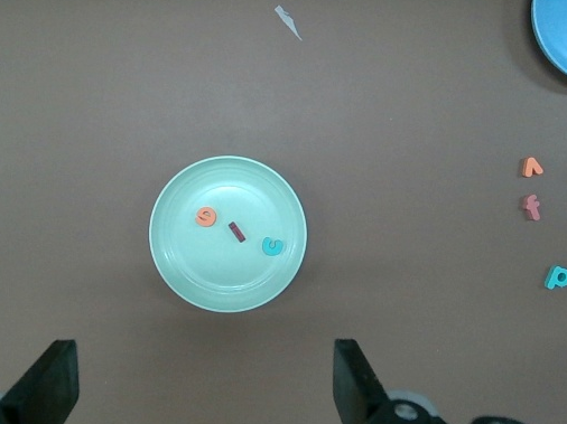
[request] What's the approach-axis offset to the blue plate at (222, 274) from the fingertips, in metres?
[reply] 0.396 m.
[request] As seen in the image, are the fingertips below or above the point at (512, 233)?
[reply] Below.
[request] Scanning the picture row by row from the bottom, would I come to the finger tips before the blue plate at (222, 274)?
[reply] Yes.
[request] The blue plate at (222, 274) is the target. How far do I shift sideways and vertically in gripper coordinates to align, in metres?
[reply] Left: 0.006 m / down: 0.090 m.
